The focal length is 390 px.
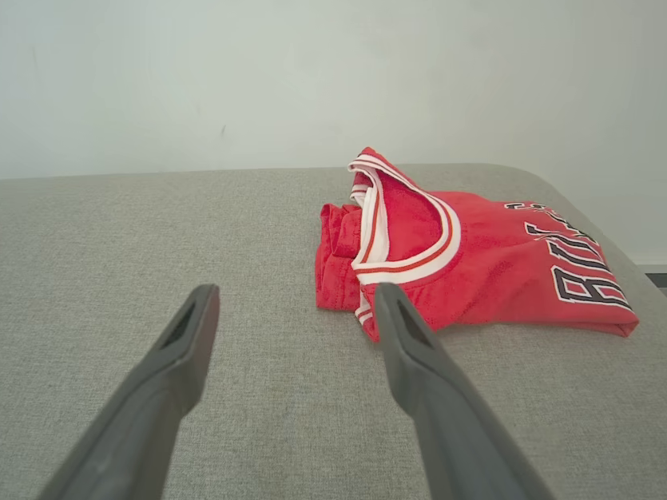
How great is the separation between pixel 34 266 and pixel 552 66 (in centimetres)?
66.8

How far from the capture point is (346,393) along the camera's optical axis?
231mm

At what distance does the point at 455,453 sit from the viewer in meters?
0.067

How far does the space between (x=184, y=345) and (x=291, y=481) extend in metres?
0.148

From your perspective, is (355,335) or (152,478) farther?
(355,335)

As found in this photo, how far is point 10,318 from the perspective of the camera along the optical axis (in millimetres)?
260

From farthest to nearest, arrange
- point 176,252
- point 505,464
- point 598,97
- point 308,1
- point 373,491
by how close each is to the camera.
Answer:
point 598,97 > point 308,1 > point 176,252 > point 373,491 > point 505,464

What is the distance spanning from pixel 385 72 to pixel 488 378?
45.9 cm

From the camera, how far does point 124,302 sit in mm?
273

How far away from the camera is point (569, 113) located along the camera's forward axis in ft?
1.984

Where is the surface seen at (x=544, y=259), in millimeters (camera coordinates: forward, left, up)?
(279, -145, -6)

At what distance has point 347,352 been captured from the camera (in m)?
0.250

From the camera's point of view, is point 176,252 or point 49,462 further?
point 176,252

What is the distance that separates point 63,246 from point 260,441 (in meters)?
0.252

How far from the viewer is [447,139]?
622mm

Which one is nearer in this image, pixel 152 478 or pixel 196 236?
pixel 152 478

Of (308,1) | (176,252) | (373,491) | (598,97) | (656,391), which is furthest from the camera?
(598,97)

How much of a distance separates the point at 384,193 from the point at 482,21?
358mm

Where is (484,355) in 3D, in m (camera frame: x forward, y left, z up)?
(0.256, -0.095, -0.067)

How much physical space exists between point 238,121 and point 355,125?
7.03 inches

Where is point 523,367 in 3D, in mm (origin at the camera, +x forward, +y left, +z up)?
(252, -118, -73)

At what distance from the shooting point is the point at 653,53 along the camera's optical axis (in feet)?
1.833

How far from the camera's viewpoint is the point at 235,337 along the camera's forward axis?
25.4 centimetres
